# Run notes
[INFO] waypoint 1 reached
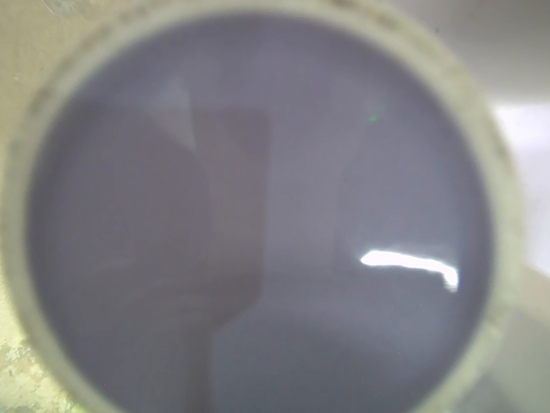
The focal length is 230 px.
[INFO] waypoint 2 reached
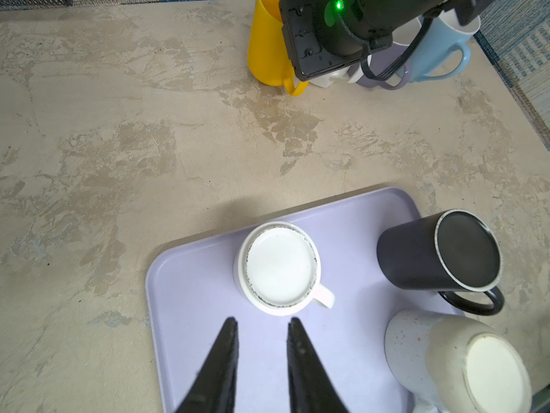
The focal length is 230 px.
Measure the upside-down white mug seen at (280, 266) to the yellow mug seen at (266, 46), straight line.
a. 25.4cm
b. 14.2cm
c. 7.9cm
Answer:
a
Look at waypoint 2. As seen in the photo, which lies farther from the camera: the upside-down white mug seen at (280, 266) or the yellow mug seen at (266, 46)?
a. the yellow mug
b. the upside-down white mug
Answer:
a
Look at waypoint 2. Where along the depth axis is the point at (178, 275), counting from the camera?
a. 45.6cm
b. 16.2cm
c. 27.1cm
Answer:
c
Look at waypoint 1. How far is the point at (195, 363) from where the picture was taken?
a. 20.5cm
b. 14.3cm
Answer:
b
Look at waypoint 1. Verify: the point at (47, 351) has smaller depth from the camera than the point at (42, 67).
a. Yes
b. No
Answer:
b
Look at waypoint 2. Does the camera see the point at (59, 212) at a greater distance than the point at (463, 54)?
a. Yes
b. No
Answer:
b
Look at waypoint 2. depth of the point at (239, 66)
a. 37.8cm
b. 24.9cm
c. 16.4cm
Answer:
a
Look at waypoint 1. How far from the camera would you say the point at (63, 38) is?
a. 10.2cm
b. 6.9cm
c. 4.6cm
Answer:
a
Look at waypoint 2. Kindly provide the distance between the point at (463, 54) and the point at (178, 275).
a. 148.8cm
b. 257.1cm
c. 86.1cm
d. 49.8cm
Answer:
d
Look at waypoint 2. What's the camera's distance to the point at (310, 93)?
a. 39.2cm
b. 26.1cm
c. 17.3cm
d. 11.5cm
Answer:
a
